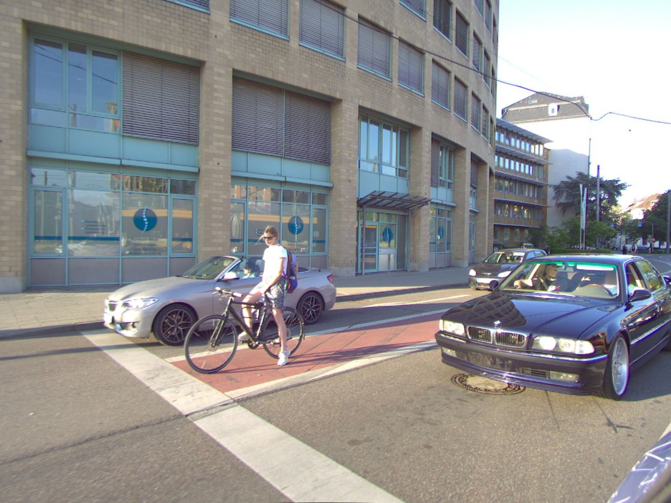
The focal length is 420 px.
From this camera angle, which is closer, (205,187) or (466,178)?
(205,187)

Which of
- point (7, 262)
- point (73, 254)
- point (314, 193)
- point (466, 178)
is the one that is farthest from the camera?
point (466, 178)

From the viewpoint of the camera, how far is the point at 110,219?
12273 mm

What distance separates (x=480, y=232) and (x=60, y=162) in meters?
25.4

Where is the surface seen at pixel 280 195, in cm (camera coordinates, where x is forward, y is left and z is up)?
(1883, 249, 246)

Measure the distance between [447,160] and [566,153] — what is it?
51066mm

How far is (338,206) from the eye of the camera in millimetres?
16506

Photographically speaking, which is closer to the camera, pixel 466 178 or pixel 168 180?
pixel 168 180

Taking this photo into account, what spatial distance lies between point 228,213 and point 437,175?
43.5ft

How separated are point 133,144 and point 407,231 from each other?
1279cm

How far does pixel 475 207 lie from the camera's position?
27809 millimetres

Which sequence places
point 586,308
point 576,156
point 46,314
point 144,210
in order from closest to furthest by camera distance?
point 586,308 → point 46,314 → point 144,210 → point 576,156

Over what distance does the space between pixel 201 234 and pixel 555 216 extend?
65418 millimetres

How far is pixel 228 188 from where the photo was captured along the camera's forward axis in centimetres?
1656

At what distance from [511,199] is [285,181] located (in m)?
47.9

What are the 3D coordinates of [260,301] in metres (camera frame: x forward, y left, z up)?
(5.39, 0.98, -0.63)

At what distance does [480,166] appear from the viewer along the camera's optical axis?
28.9 m

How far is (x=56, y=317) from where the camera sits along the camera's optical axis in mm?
7826

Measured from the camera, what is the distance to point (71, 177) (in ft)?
41.8

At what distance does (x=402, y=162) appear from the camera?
2130 cm

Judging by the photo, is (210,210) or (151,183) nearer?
(210,210)

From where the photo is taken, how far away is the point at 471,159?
25.0 metres

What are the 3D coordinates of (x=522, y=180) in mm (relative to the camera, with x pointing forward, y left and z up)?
(57974, -25803, 9459)
